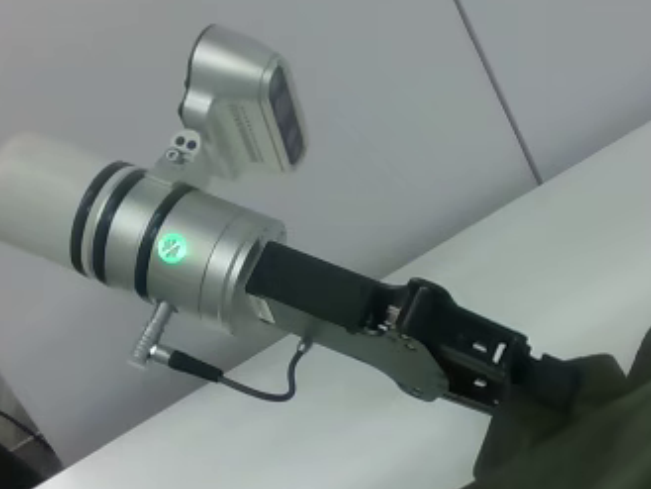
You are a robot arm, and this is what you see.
Comparing how far the point at (133, 488) and the point at (634, 18) are from the camera, the farther is the point at (634, 18).
Of the point at (99, 422) and the point at (638, 458), the one sitting further away is the point at (99, 422).
From the lens, the point at (464, 137) is about 83 cm away.
From the viewpoint of this photo, the point at (602, 28) is 84 cm away.
Looking through the camera, the point at (113, 76) is about 77 cm away.
A straight line from the point at (634, 18) to the point at (464, 137) would be 14 cm long.
